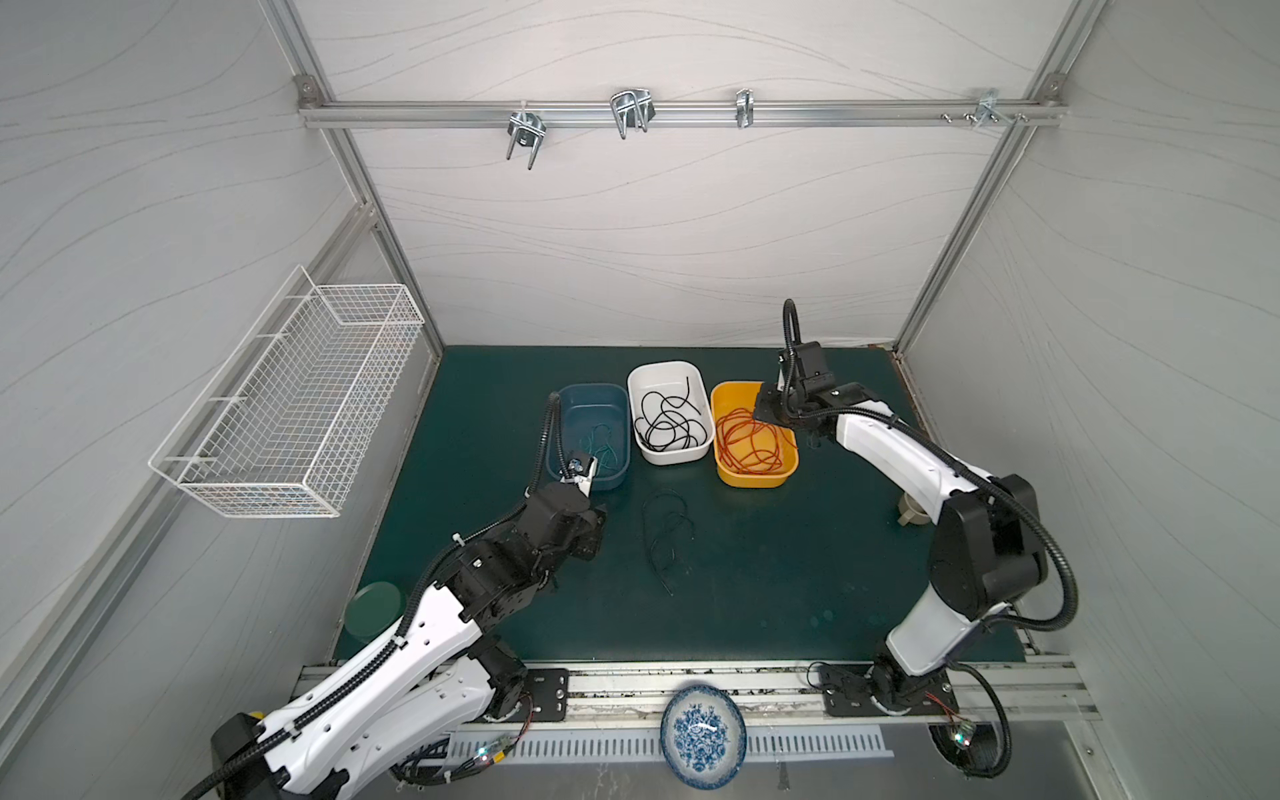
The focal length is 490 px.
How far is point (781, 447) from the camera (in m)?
1.043
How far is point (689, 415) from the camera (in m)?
1.098
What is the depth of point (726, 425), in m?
1.085
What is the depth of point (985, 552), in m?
0.469
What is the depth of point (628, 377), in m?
1.092
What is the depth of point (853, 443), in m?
0.613
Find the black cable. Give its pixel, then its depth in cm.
(656, 553), 90.0 cm
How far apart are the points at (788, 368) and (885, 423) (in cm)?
16.8
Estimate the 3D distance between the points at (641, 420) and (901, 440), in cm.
56.8
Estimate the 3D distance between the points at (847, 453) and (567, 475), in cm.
36.5
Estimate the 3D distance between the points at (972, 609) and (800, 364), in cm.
35.3
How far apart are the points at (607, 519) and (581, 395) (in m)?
0.413
